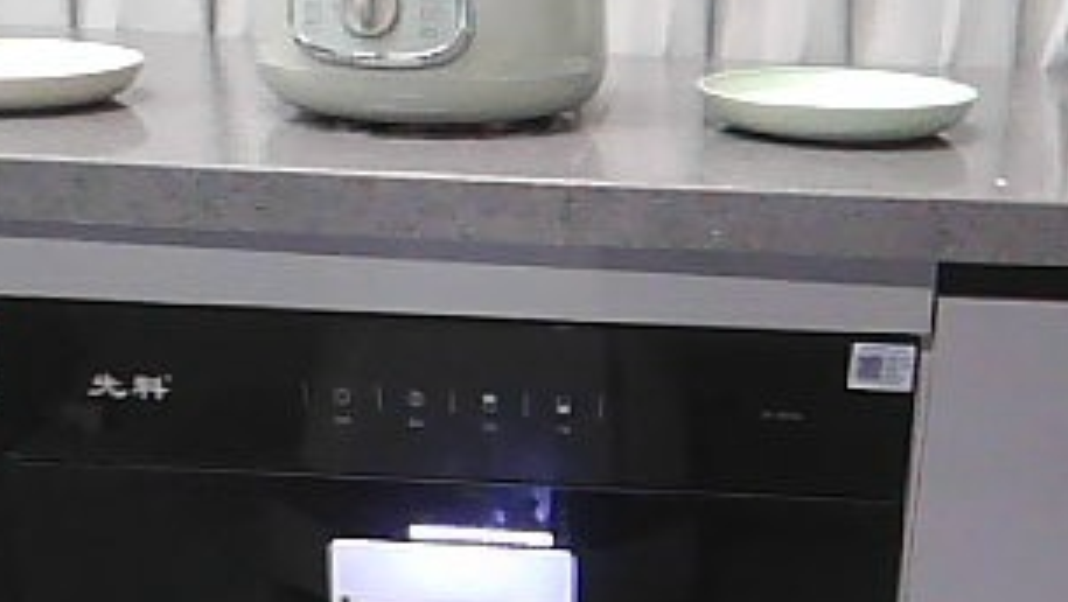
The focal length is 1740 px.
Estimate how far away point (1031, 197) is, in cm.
103.2
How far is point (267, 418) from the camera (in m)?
1.117
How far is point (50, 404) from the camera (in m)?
1.122
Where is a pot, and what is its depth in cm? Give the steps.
Position in the image: (386, 15)
Edges: (255, 13), (605, 21)
Size in the image = √((605 - 255)² + (21 - 13)²) = 350 px
Actual size ≈ 23.4 cm
Depth = focal length × actual size / size in the image = 1740 × 23.4 / 350 = 116.3 cm
